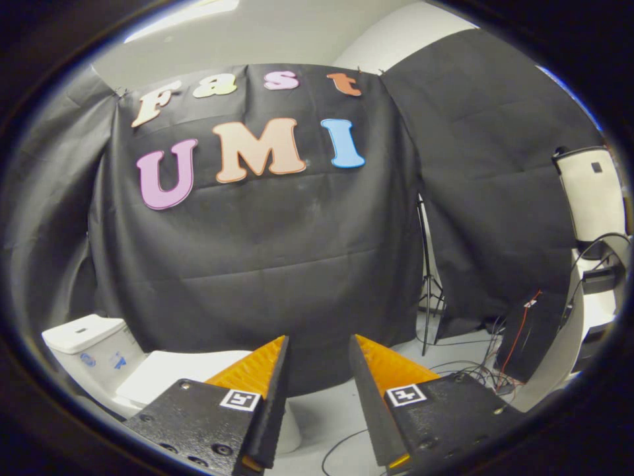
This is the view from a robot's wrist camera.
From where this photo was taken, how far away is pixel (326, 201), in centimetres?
About 78.8 centimetres.
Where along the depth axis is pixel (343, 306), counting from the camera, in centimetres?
About 77.3 centimetres.
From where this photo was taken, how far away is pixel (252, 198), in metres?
About 0.713 metres.
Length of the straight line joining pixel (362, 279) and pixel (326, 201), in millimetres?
About 369 millimetres.
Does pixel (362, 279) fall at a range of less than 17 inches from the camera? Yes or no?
No.
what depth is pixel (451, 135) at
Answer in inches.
About 27.8 inches.
